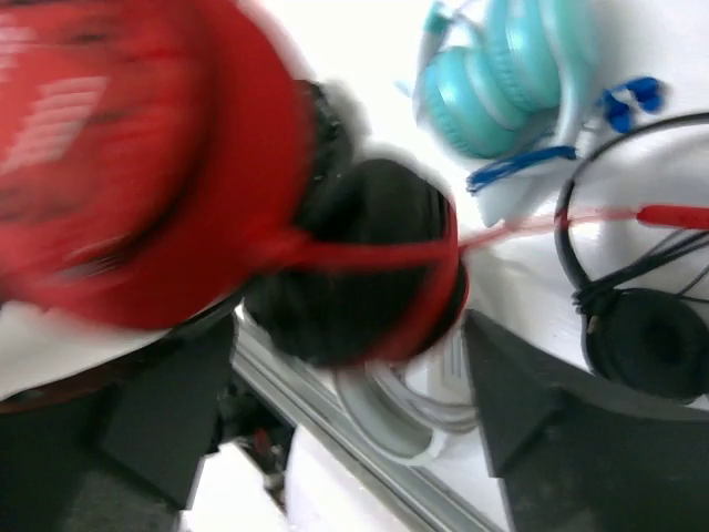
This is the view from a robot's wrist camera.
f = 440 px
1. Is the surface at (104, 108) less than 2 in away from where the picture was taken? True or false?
false
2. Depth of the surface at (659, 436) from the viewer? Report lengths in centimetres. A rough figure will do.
5 cm, roughly.
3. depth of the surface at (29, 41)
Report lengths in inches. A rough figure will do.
The depth is 4 in.
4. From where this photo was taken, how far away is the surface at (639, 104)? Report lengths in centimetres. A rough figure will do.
It's 29 cm away.
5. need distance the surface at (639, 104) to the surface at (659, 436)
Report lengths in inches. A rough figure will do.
I'd say 12 in.
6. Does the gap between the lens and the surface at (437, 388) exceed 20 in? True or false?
false
